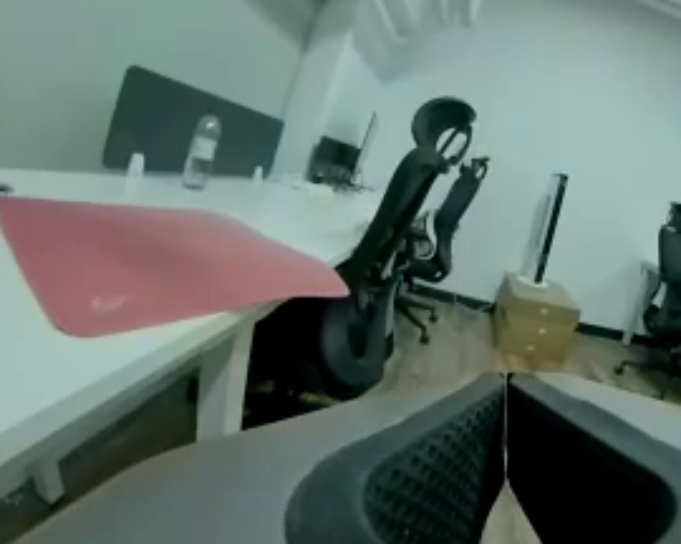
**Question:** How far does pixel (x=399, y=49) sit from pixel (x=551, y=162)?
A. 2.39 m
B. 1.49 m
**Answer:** B.

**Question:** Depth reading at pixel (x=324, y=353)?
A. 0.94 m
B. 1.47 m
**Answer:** A.

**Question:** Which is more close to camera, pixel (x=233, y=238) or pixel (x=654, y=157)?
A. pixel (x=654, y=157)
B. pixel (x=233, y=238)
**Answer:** B.

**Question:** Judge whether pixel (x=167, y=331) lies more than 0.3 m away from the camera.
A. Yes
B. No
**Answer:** A.

